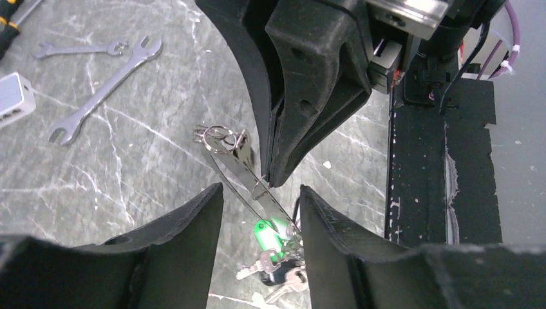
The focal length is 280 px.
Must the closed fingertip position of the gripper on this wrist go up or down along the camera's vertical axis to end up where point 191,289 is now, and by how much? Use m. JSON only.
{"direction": "down", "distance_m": 0.026}

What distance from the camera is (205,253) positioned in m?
0.11

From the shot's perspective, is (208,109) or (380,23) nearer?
(380,23)

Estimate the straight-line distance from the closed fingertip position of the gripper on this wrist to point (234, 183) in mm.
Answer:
209

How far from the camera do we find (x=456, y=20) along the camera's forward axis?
0.31m

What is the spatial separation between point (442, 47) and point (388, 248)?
38.5cm

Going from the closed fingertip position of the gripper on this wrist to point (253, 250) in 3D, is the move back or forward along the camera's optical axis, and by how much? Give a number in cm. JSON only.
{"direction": "forward", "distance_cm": 17.2}

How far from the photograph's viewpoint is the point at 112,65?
0.45 metres

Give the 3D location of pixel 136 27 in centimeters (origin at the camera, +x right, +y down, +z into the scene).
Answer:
(-23.8, -22.6, 48.2)

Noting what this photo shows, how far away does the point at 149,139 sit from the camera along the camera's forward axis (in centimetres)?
39.3

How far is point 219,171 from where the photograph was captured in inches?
13.64

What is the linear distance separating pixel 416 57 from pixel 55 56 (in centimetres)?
58.5

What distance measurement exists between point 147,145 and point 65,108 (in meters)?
0.16

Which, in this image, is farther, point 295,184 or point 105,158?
point 105,158

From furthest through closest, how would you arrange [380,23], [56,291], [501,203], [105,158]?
[105,158] → [501,203] → [380,23] → [56,291]

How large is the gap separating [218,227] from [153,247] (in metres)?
0.07

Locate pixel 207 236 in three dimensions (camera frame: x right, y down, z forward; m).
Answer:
(-0.026, 0.032, 0.112)

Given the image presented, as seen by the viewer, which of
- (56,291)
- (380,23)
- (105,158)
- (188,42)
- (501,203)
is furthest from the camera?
(188,42)

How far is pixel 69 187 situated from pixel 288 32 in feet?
1.37

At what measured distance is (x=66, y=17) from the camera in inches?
20.16

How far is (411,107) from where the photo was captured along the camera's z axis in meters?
0.37

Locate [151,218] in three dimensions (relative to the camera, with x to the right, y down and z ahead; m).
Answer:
(-0.152, 0.078, 0.348)

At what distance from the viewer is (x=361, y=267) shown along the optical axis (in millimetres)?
47

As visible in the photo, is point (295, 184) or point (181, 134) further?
point (181, 134)

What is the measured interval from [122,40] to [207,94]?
19.9cm

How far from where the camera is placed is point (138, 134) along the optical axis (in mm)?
397

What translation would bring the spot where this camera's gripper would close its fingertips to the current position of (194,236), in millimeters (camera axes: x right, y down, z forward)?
(-20, 10, -56)
